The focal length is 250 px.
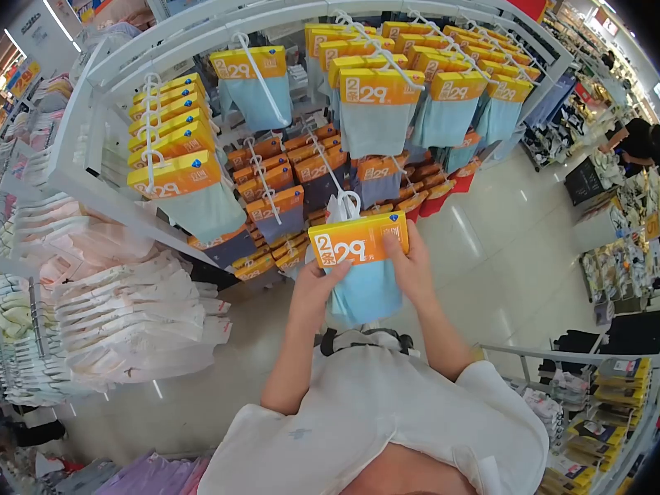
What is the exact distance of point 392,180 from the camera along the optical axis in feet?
2.242

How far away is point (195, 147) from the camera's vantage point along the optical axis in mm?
310

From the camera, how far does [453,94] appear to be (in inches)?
14.98

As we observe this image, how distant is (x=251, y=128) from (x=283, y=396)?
0.561 m

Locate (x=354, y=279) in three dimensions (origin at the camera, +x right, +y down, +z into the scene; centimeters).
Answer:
(3.7, 4.7, 37.3)

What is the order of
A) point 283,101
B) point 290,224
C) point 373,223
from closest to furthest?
point 373,223 < point 283,101 < point 290,224

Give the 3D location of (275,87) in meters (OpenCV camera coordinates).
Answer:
(-0.103, -0.316, 0.420)

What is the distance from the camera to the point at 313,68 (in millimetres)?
416

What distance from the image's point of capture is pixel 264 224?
0.642m

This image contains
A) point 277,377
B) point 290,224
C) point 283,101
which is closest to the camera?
point 277,377

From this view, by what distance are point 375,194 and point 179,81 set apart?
57.3 cm

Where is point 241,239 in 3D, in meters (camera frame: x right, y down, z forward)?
(-0.226, -0.020, 0.626)

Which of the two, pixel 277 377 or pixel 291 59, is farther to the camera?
pixel 291 59

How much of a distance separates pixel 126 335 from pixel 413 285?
2.054ft

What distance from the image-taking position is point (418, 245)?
1.127 feet

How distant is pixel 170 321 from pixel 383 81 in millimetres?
712

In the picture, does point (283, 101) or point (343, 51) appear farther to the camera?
point (283, 101)

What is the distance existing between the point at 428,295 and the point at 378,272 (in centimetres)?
8.5

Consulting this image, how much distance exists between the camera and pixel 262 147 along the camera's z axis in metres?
0.605

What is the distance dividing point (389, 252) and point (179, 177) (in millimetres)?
308

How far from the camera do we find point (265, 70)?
0.378 meters

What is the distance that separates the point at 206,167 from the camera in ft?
0.980

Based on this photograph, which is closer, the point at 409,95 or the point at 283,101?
the point at 409,95
